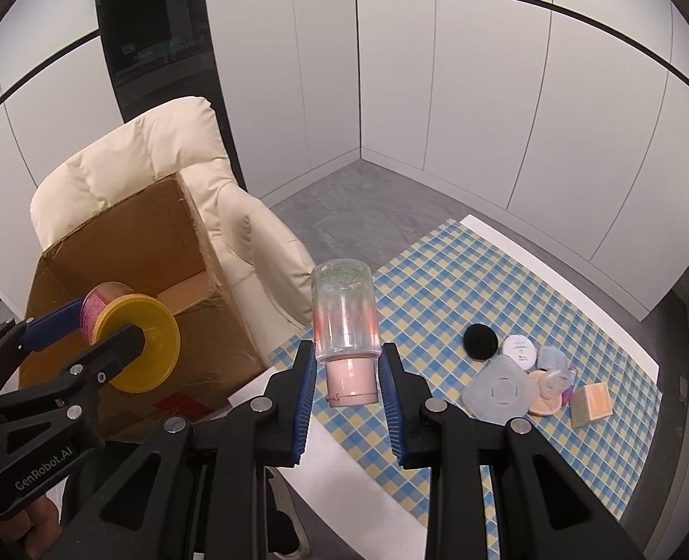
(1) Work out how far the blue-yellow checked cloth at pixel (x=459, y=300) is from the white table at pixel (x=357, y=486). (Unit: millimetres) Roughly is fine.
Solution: 296mm
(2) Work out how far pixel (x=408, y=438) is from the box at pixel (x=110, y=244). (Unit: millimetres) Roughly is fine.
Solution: 500mm
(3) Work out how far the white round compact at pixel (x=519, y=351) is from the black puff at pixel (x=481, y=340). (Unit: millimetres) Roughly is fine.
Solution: 60mm
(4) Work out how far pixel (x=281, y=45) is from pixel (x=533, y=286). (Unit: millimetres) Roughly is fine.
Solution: 1194mm
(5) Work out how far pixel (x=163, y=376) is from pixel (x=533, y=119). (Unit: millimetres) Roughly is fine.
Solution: 1244mm
